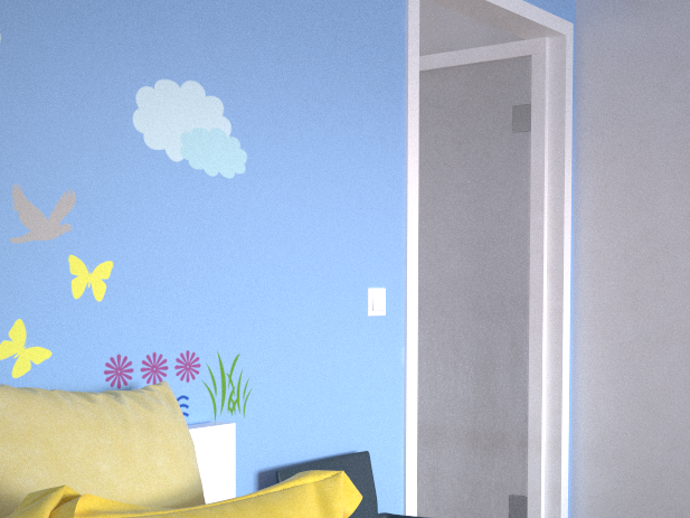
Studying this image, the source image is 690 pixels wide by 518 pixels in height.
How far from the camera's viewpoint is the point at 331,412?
2.70m

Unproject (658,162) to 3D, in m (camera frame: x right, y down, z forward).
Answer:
(1.13, -0.35, 3.56)

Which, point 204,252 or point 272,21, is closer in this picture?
point 204,252

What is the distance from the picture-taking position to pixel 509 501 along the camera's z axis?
3.78 metres

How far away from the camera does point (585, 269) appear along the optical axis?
3.74 m

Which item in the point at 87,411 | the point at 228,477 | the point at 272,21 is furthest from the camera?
the point at 272,21

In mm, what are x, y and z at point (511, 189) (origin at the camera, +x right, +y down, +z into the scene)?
(643, -266, 3824)

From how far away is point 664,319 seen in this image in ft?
11.6

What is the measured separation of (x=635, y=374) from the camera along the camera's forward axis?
141 inches

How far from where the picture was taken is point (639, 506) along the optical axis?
3.56 metres

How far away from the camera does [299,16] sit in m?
2.63

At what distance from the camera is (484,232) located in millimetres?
3888

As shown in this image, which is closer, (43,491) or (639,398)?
(43,491)

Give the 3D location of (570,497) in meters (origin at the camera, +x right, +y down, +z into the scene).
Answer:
(0.87, 0.92, 3.74)

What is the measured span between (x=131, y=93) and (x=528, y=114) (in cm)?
197

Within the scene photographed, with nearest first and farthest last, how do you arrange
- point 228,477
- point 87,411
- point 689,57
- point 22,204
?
point 87,411 < point 22,204 < point 228,477 < point 689,57

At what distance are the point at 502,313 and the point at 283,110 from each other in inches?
62.3

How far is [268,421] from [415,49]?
47.7 inches

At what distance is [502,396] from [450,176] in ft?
2.97

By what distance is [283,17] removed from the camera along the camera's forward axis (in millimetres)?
2586

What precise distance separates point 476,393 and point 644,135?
117cm

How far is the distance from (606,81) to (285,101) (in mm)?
1611

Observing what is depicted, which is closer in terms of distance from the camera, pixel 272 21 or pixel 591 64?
pixel 272 21
